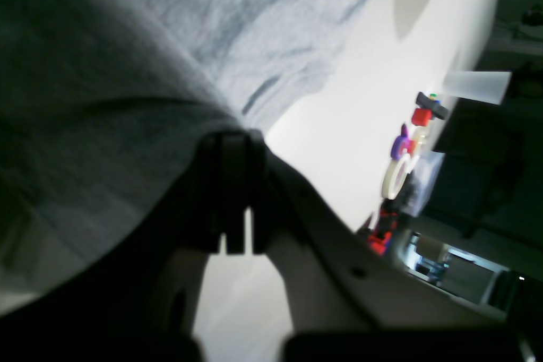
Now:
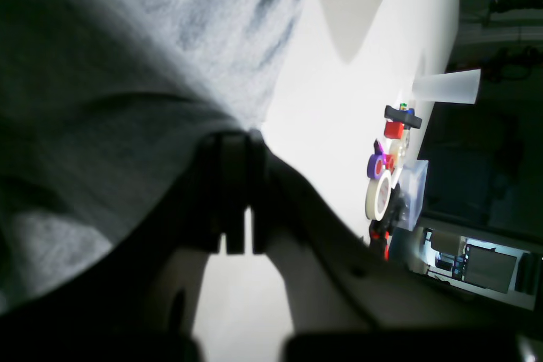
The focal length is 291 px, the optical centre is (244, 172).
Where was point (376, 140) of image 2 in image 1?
[404, 124]
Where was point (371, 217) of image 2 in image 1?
[385, 195]
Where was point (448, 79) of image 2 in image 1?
[478, 77]
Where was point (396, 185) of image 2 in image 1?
[411, 171]
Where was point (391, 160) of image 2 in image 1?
[413, 145]
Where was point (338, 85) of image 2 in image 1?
[388, 60]
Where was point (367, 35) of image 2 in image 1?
[419, 18]
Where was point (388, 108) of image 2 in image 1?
[420, 94]
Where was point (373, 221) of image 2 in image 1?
[385, 200]
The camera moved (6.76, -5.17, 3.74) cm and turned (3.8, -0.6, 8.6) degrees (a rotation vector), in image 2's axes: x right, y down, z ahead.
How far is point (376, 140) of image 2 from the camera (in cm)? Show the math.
Same point in image 1: (404, 124)
Lens distortion: small
Corrected for the turn = (404, 124) rotated by (-3.8, 0.6, -8.6) degrees = (399, 120)
Disparity in x = 399 - 376 = 23 px
Pixels from centre = 399 - 244 = 155 px
Depth = (focal length * move right - pixels from centre * move ahead) / disparity = (291 * 6.76 - 155 * 3.74) / 23 = (1967.16 - 579.7) / 23 = 1387.46 / 23 = 60.3 cm
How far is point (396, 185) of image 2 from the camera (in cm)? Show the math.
Same point in image 1: (411, 171)
Lens distortion: small
Corrected for the turn = (411, 171) rotated by (-3.8, 0.6, -8.6) degrees = (414, 165)
Disparity in y = 165 - 185 = -20 px
Pixels from centre = 165 - 172 = -7 px
Depth = (focal length * move down - pixels from centre * move ahead) / disparity = (291 * (-5.17) - (-7) * 3.74) / (-20) = (-1504.47 - (-26.18)) / (-20) = -1478.29 / (-20) = 73.9 cm
